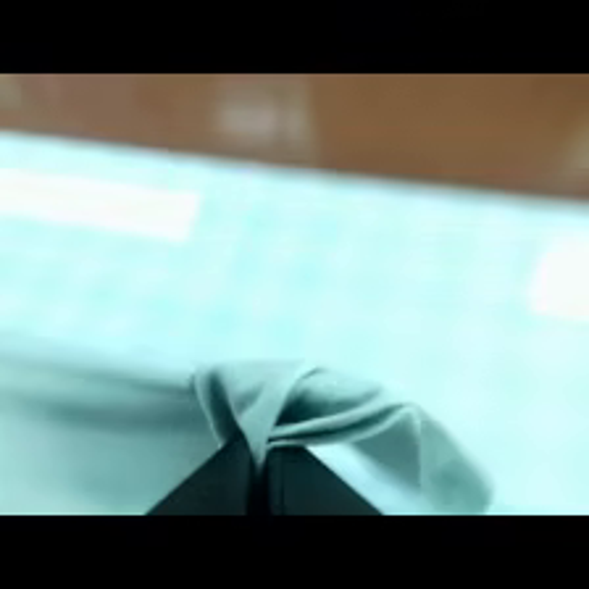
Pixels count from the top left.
Of the two, the point at (x=327, y=495) and the point at (x=138, y=482), the farther is the point at (x=138, y=482).
Taking depth into account, the point at (x=138, y=482) and the point at (x=327, y=495) are 33.1 centimetres apart.
